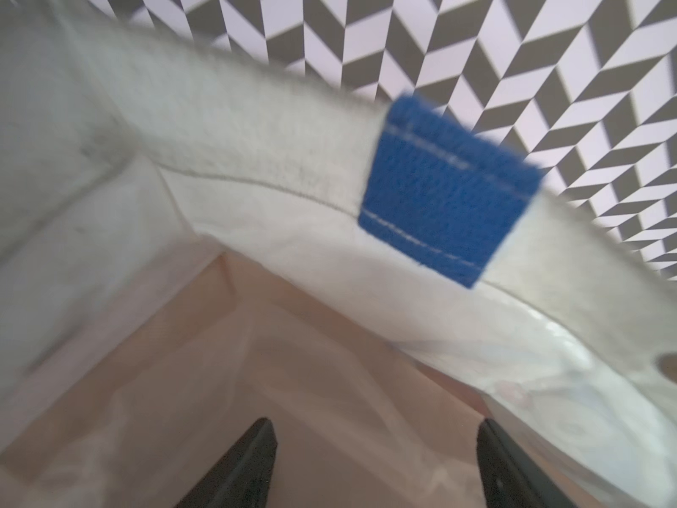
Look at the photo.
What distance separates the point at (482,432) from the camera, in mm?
82 mm

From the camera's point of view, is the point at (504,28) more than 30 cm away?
no

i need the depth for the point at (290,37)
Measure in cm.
19.6 cm

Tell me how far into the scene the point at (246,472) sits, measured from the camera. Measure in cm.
7.2 cm

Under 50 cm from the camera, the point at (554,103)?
yes

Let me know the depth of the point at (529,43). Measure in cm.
16.8 cm

